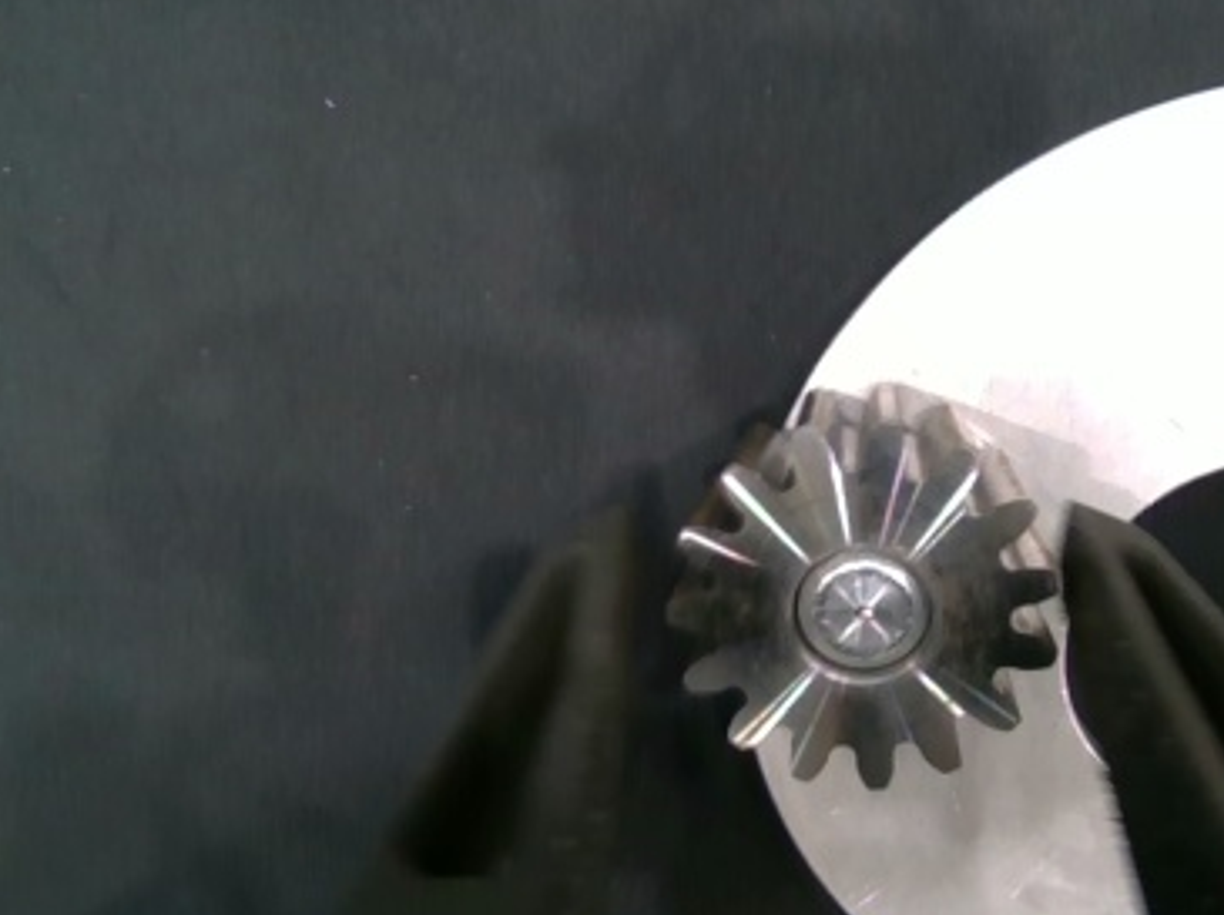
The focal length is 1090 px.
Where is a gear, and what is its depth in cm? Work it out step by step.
Position in the image: (856, 601)
Edge pixels: (735, 716), (1007, 477)
Size in pixels = sqrt((1007 - 735)^2 + (716 - 477)^2) = 362 px
True size ≈ 3.9 cm
Depth = focal length * true size / size in pixels = 1090 * 3.9 / 362 = 11.7 cm
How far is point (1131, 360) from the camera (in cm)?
12.9
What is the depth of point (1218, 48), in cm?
12.4
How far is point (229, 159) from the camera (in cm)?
14.2
